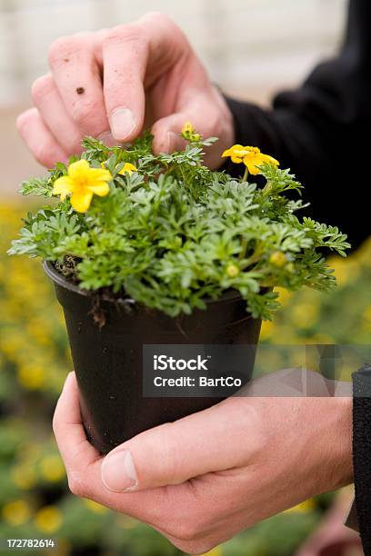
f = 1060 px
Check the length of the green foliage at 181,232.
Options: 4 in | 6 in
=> 6 in
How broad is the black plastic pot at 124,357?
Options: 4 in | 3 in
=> 4 in
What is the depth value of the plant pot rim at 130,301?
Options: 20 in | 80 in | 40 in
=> 20 in
